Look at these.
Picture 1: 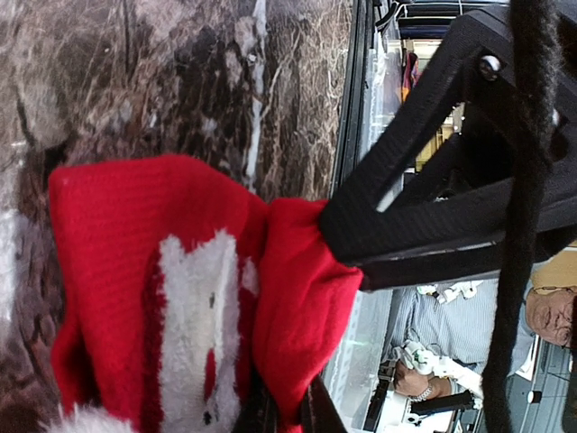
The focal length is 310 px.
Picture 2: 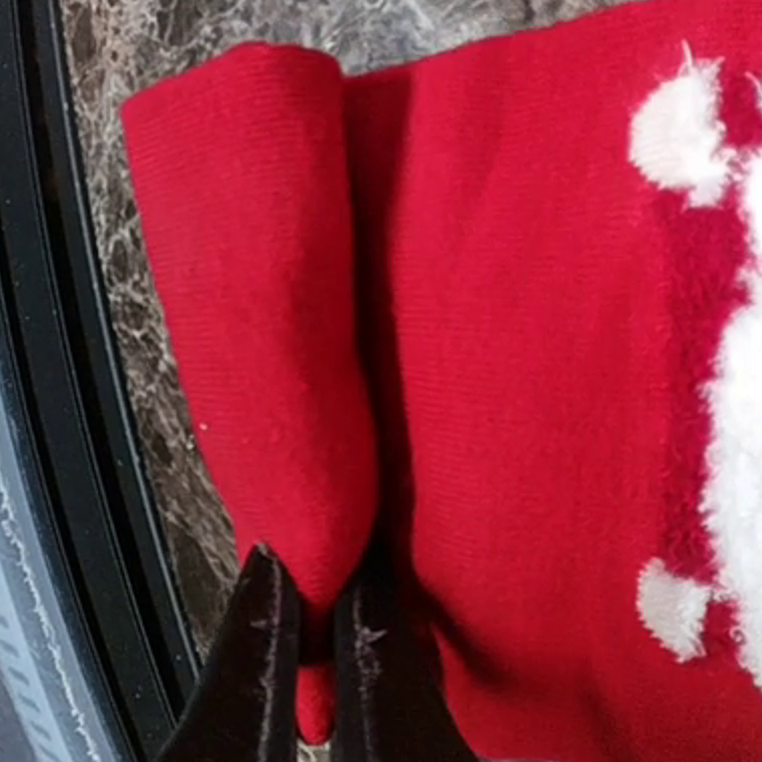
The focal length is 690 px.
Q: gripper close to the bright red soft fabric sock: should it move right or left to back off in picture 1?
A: Right
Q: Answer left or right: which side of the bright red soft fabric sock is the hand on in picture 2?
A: Left
